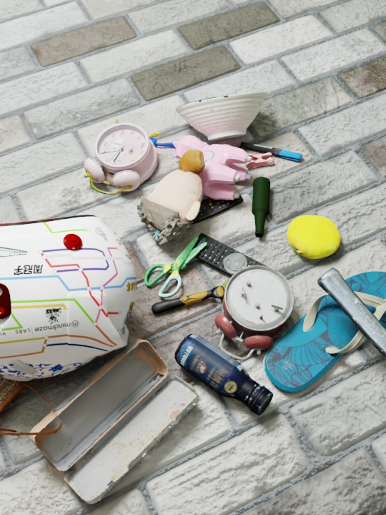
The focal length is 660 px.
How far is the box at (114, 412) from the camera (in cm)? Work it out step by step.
Endpoints: (54, 468), (165, 364)
Actual span ≈ 21.7 cm
Span in the image = √((165 − 54)² + (468 − 364)²) = 152 px
Distance from the camera = focal length × actual span ÷ span in the image = 660 × 21.7 ÷ 152 = 94.2 cm
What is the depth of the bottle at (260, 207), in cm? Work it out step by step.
Endpoints: (261, 176), (259, 238)
Actual span ≈ 11.1 cm
Span in the image = √((261 − 259)² + (238 − 176)²) = 62 px
Distance from the camera = focal length × actual span ÷ span in the image = 660 × 11.1 ÷ 62 = 118.2 cm
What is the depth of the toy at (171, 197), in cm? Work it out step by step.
Endpoints: (202, 153), (141, 220)
Actual span ≈ 15.7 cm
Span in the image = √((202 − 141)² + (220 − 153)²) = 91 px
Distance from the camera = focal length × actual span ÷ span in the image = 660 × 15.7 ÷ 91 = 113.9 cm
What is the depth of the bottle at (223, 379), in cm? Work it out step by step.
Endpoints: (179, 343), (268, 405)
Actual span ≈ 16.3 cm
Span in the image = √((268 − 179)² + (405 − 343)²) = 108 px
Distance from the camera = focal length × actual span ÷ span in the image = 660 × 16.3 ÷ 108 = 99.6 cm
